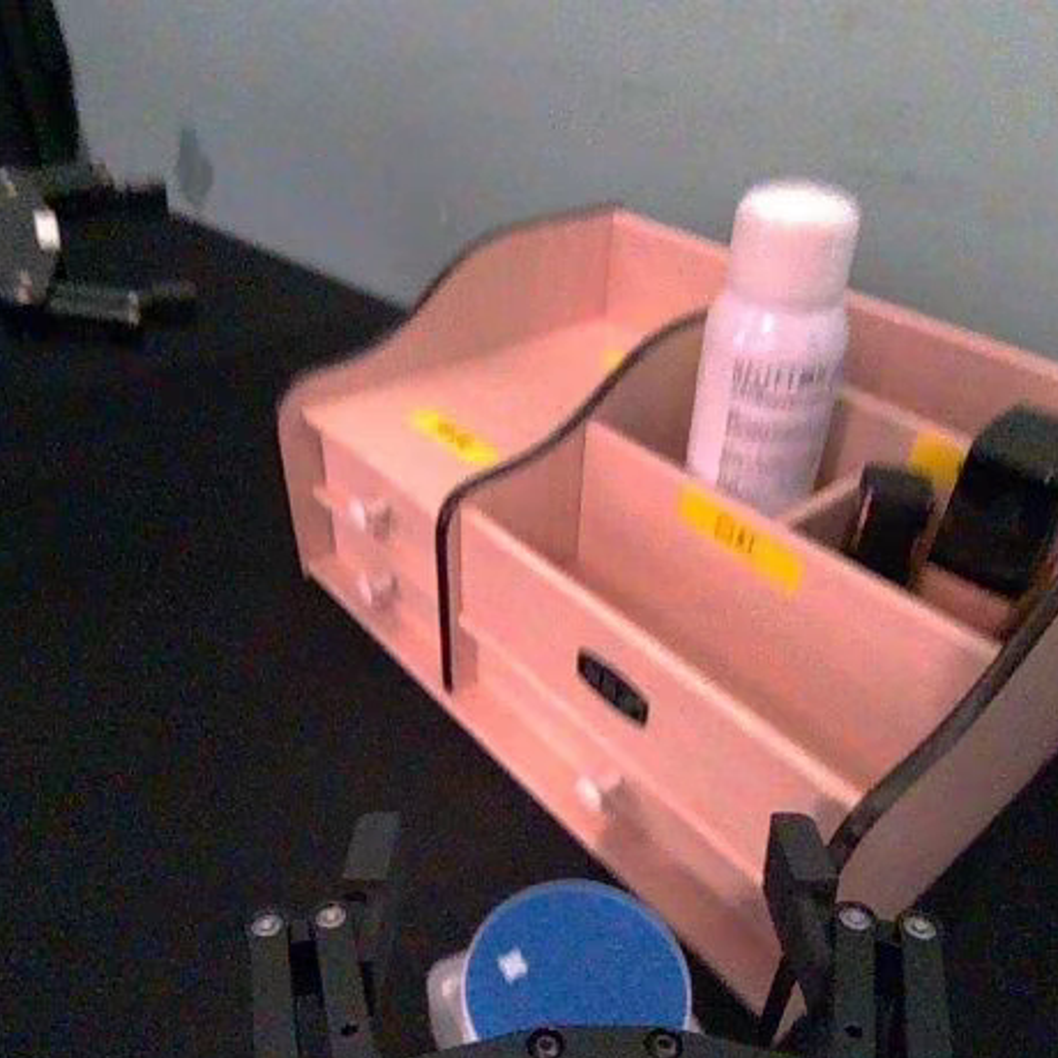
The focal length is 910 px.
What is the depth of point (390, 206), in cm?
65.9
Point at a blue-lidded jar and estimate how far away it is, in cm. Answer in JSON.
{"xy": [563, 966], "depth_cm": 21.4}
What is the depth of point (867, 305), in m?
0.35
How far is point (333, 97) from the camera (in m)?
0.65
